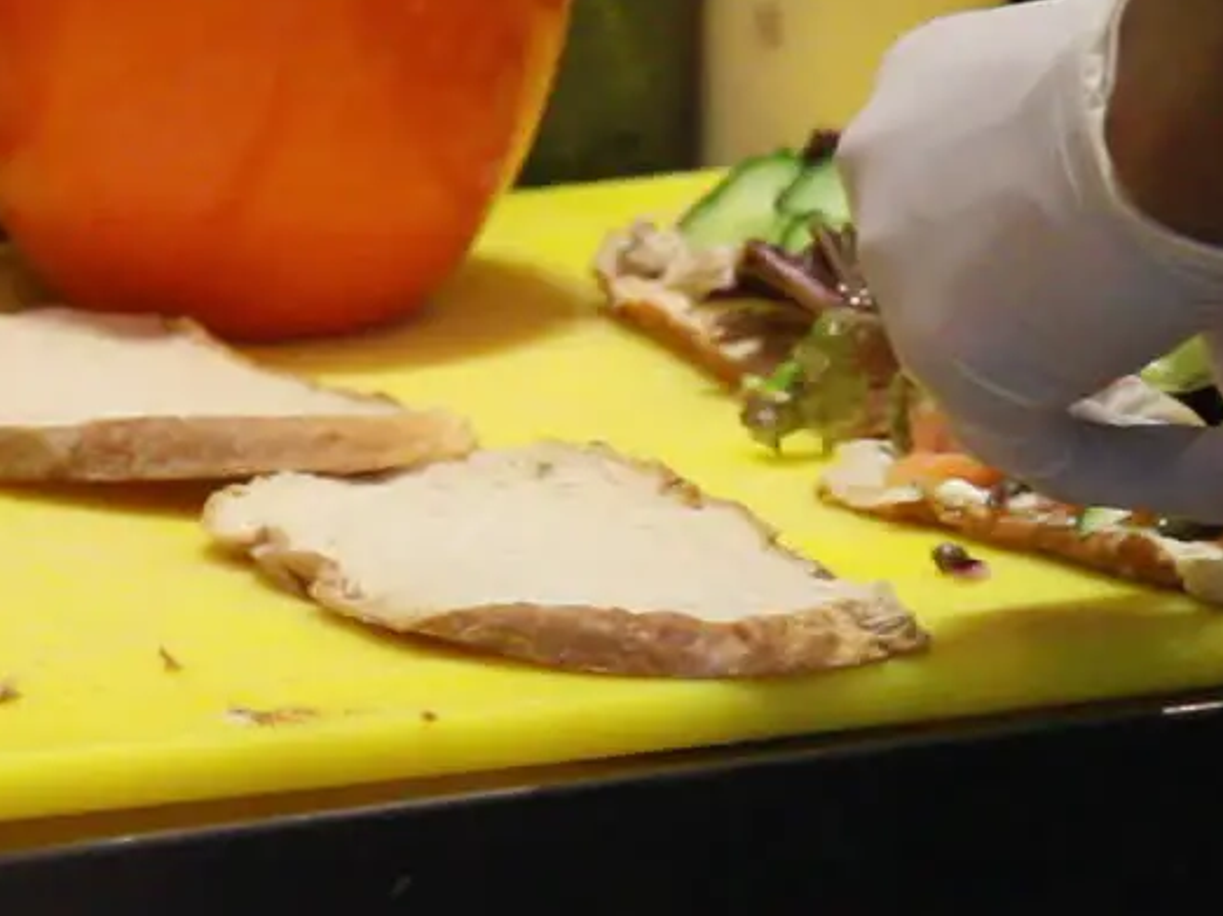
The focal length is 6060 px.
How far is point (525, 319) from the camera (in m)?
1.67
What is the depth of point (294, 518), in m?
1.44
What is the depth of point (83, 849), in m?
1.29
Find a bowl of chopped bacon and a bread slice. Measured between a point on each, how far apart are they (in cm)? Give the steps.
Bowl of chopped bacon: pixel (247, 73), depth ≈ 157.6 cm
Bread slice: pixel (563, 565), depth ≈ 141.2 cm
Gap in the image plane ≈ 15.3 cm
Depth gap = 157.6 − 141.2 = 16.4 cm
Straight-line distance = √(gap in the image plane² + depth gap²) = √(15.3² + 16.4²) = 22.4 cm
